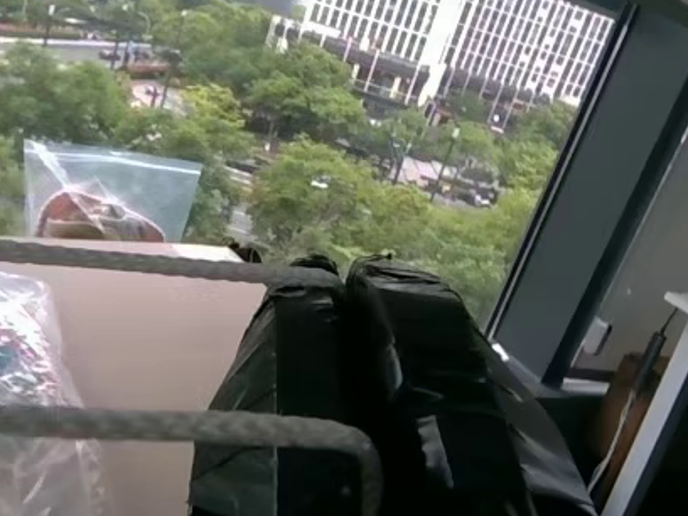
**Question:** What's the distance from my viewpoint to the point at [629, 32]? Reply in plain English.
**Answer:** About 41.2 inches from the camera.

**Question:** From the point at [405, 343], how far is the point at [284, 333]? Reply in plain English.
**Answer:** approx 0.5 inches

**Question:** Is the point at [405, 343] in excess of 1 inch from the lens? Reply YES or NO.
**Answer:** YES

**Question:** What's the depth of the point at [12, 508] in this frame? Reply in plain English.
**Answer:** Its depth is about 9.1 inches.

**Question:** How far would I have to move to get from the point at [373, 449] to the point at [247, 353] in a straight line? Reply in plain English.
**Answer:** Looks like 0.7 inches.

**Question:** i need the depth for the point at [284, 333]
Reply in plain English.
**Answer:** About 2.7 inches from the camera.

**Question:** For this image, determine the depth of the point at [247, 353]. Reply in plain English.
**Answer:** It's 2.9 inches away.

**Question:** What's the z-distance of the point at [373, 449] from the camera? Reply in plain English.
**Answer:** I'd estimate 2.5 inches.

